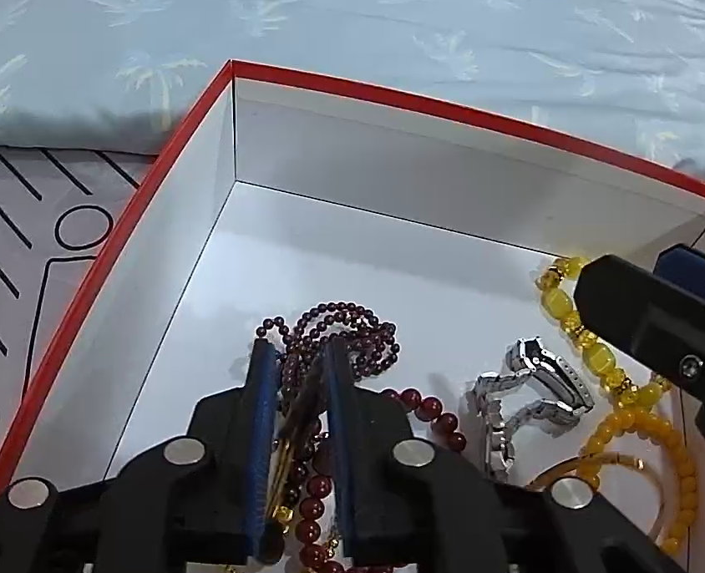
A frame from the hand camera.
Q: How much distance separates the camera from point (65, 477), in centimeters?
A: About 11.5 cm.
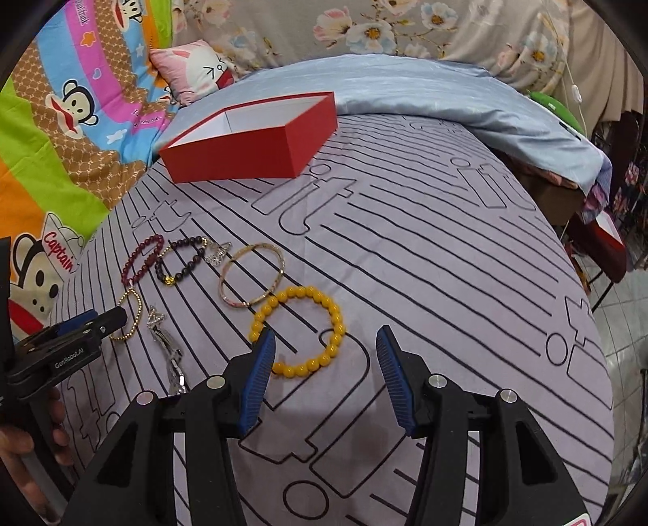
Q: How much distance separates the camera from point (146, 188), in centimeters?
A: About 35.2 cm.
